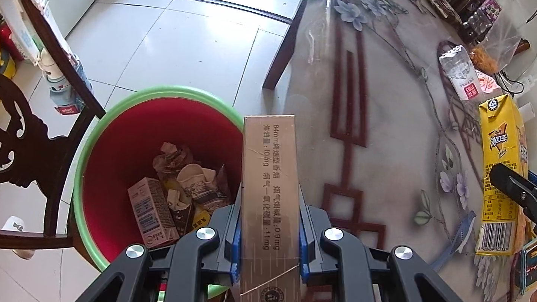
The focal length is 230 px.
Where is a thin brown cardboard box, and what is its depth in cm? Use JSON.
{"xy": [270, 280], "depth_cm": 7.7}
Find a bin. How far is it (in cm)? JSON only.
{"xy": [122, 146], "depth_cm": 27.4}
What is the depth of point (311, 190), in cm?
18.5
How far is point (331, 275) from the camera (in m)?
0.065
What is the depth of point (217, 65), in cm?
108.0
